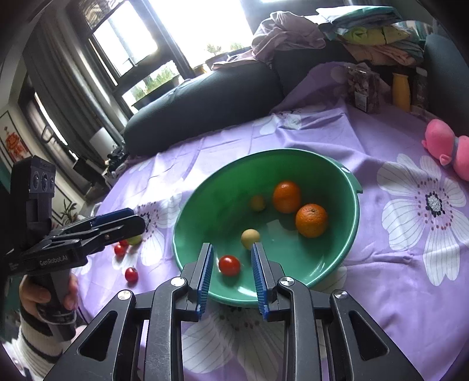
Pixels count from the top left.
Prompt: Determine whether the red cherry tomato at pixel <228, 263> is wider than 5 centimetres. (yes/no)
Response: No

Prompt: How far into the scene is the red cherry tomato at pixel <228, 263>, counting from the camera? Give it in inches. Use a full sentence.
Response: Along the camera's viewing axis, the red cherry tomato at pixel <228, 263> is 8.3 inches out.

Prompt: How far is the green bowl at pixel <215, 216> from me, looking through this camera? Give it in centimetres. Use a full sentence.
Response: Relative to the camera, the green bowl at pixel <215, 216> sits at a depth of 27.2 centimetres.

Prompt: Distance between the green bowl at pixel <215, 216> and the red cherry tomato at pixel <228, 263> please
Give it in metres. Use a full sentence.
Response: From the green bowl at pixel <215, 216> to the red cherry tomato at pixel <228, 263> it is 0.084 metres.

